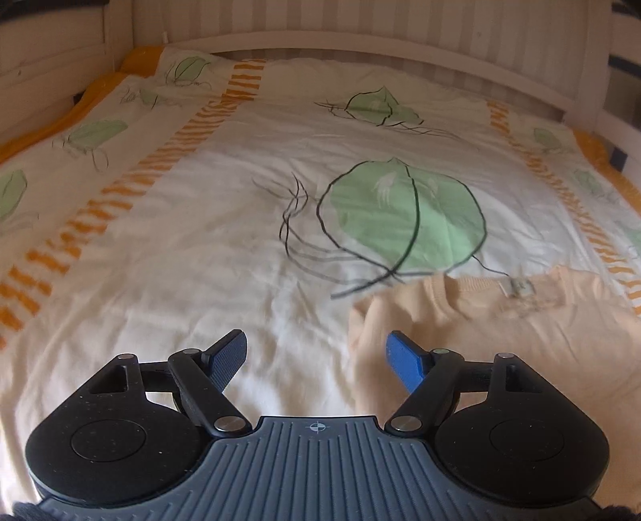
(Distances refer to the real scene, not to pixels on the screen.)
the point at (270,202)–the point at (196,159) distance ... 20 centimeters
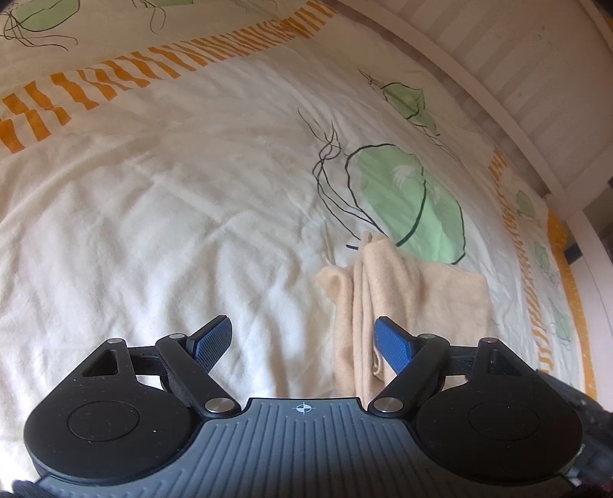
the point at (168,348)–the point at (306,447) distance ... 6 centimeters
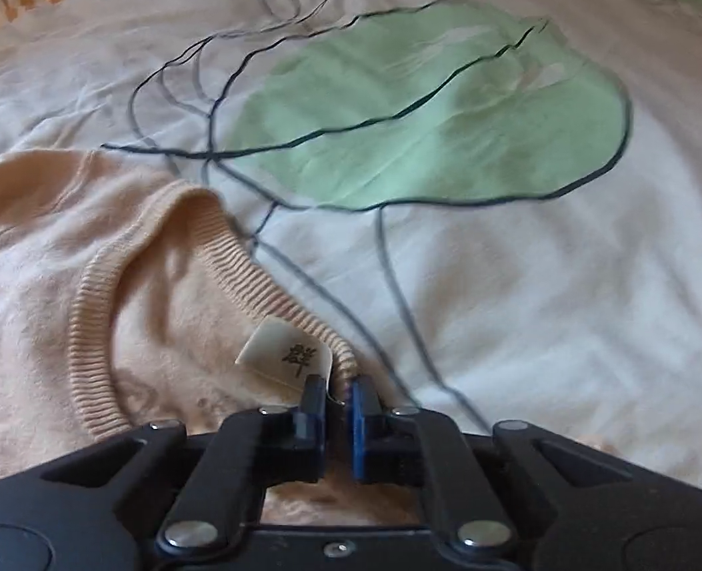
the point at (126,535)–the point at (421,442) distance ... 5 centimeters
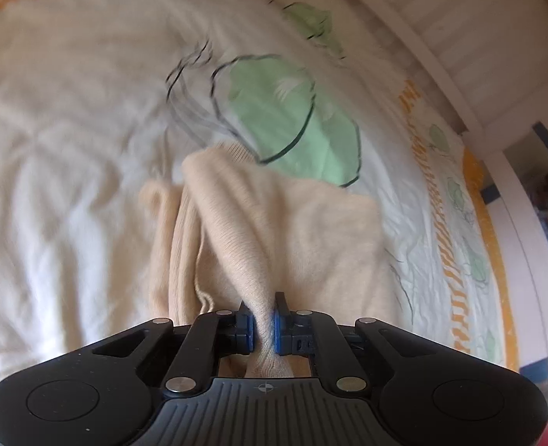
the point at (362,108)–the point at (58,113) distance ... 53 centimeters
